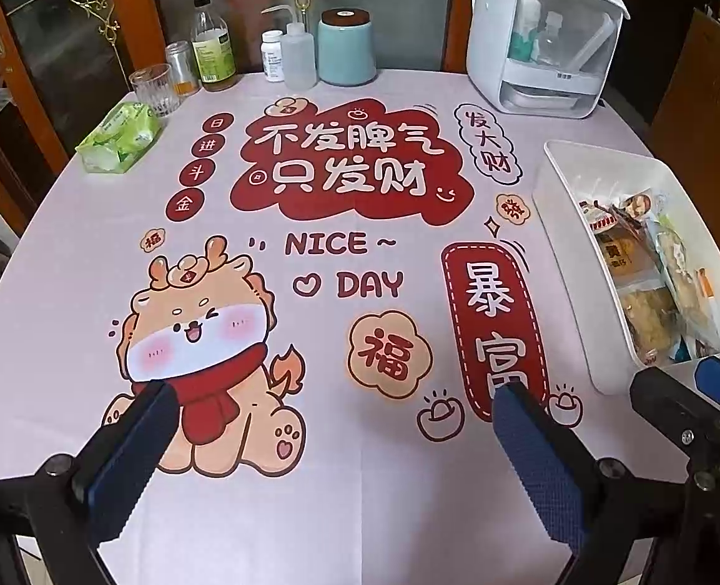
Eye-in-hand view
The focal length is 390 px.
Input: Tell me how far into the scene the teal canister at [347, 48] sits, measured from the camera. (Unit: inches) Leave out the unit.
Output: 22.8
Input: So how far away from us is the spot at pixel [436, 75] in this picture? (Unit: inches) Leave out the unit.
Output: 27.0
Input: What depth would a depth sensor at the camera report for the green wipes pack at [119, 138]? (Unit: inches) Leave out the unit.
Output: 19.9
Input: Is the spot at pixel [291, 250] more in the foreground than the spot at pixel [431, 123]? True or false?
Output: true
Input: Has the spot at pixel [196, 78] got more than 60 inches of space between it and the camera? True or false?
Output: false
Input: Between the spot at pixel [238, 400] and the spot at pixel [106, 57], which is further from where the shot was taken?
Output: spot at pixel [106, 57]
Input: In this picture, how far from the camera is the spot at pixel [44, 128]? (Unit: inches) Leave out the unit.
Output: 29.4
